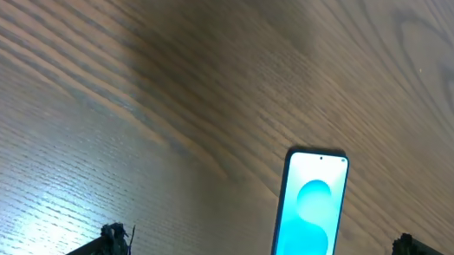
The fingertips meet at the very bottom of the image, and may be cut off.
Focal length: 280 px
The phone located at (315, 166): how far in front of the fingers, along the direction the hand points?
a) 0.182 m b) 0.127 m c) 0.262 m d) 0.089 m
a) 0.182 m
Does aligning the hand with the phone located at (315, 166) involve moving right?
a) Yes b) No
a) Yes
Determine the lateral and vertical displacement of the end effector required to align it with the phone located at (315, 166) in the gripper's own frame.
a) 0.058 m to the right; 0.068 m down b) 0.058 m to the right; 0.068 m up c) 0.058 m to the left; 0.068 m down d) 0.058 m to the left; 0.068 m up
a) 0.058 m to the right; 0.068 m down
